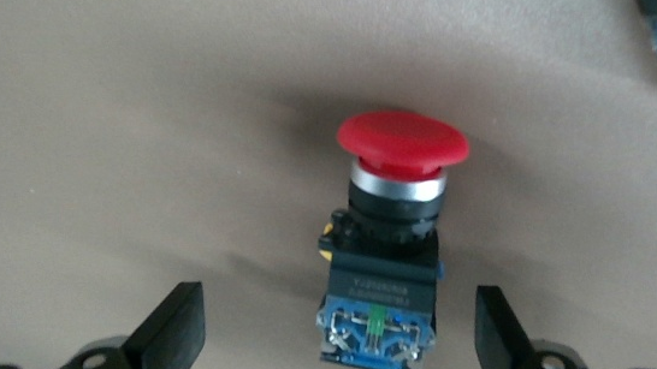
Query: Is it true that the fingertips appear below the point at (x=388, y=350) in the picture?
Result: No.
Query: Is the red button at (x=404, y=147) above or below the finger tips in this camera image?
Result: In the camera image, the red button at (x=404, y=147) is above the finger tips.
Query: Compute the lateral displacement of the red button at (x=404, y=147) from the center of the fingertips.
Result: Just about 0.019 meters right.
